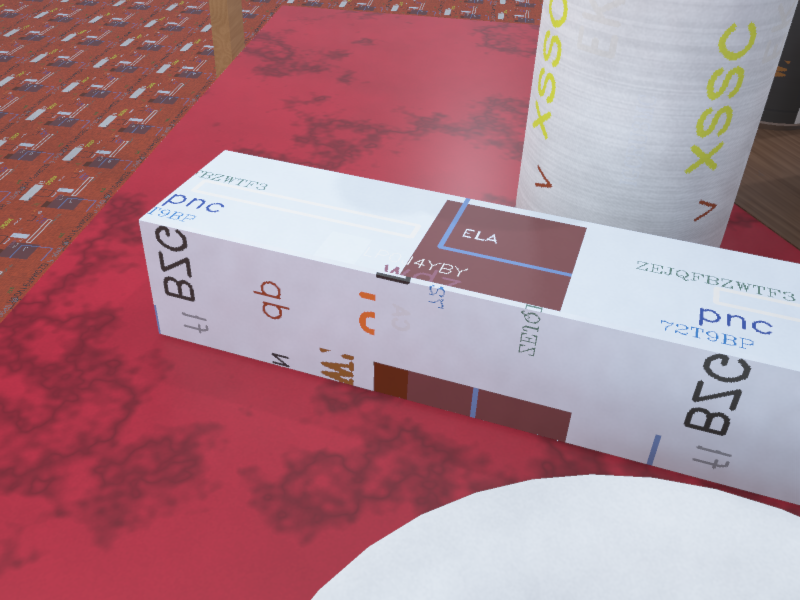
which one closer to camera, the spot at (452, 146) or the spot at (557, 248)? Reply in plain English.
The spot at (557, 248) is in front.
Which one is deeper in the image, the spot at (223, 214) or the spot at (199, 108)? Reply in plain English.
I'd go with the spot at (199, 108).
Tell me whether the spot at (549, 76) is closer to the camera than the spot at (710, 438). Yes or no?
No.
Camera-to-spot at (615, 252) range? Reply in plain English.
200 millimetres or so.
Between the spot at (199, 108) and the spot at (557, 248), what's the distance? Reply in plain English.
I get 216 millimetres.
Estimate the true distance between the spot at (549, 76) and the spot at (615, 252). Reply in plain English.
They're about 58 millimetres apart.
